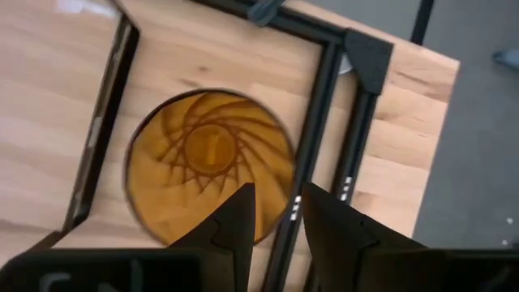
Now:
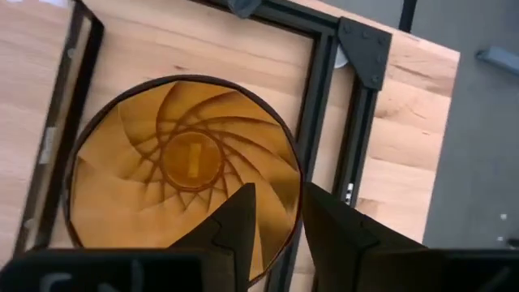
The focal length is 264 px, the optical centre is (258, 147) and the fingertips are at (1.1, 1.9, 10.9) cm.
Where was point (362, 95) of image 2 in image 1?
[363, 98]
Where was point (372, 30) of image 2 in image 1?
[375, 40]
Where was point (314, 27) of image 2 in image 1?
[322, 36]
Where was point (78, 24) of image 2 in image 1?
[122, 32]
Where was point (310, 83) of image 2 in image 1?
[317, 85]
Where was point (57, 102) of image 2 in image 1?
[103, 96]
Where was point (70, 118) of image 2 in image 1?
[109, 108]
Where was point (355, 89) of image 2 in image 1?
[358, 93]
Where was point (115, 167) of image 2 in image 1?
[152, 151]
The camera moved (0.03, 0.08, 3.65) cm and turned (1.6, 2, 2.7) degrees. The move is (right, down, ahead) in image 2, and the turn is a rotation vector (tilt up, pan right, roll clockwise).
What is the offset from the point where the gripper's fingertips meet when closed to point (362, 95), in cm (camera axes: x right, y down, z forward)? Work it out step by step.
Match in image 1: (363, 98)
Lens distortion: small
With the camera's turn undone = (363, 98) rotated by (-1.6, -2, -2.7) degrees = (350, 102)
Shift in x = 350 - 362 = -12 px
Pixels from centre = 350 - 258 = 92 px
Depth = (focal length × move right - pixels from centre × move ahead) / shift = (264 × 0.03 - 92 × 3.65) / (-12) = (7.92 - 335.8) / (-12) = -327.88 / (-12) = 27.3 cm
Right of the camera = (x - centre x) × depth / focal length = (362 - 258) × 27.3 / 264 = 10.8 cm
Down from the camera = (y - centre y) × depth / focal length = (95 - 147) × 27.3 / 264 = -5.4 cm
Offset = (right, down, depth) - fingertips = (10.8, -5.4, 27.3) - (1.1, 1.9, 10.9) = (9.7, -7.3, 16.4) cm
Between the fingers? no
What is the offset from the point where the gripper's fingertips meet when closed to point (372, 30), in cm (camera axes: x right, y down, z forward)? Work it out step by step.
Match in image 1: (375, 40)
Lens distortion: small
With the camera's turn undone = (375, 40) rotated by (-1.6, -2, -2.7) degrees = (358, 45)
Shift in y = 45 - 30 = 15 px
Pixels from centre = 45 - 147 = -102 px
Depth = (focal length × move down - pixels from centre × move ahead) / shift = (264 × 0.08 - (-102) × 3.65) / 15 = (21.12 - (-372.3)) / 15 = 393.42 / 15 = 26.2 cm
Right of the camera ≈ 11.5 cm
Down from the camera ≈ -11.8 cm
Offset = (right, down, depth) - fingertips = (11.5, -11.8, 26.2) - (1.1, 1.9, 10.9) = (10.4, -13.7, 15.3) cm
Between the fingers? no
